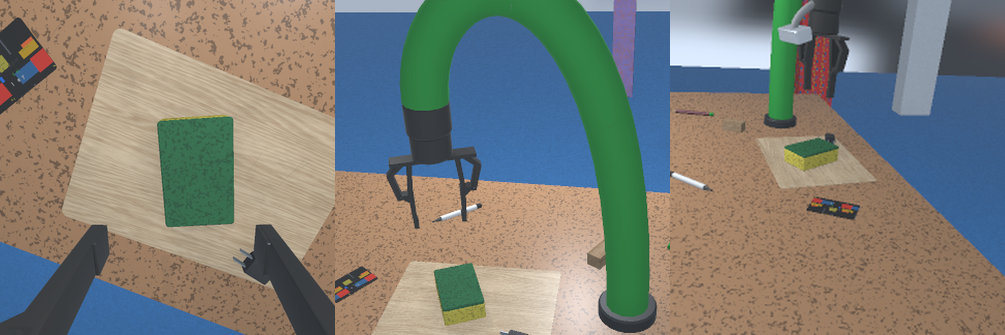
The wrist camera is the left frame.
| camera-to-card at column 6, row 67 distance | 25.2 centimeters |
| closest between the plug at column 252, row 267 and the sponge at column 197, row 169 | the sponge |
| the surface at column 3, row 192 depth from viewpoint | 28.7 centimeters |
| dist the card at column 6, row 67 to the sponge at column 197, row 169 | 20.9 centimeters |
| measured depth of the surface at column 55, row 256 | 30.5 centimeters |
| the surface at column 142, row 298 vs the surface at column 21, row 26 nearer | the surface at column 21, row 26 |
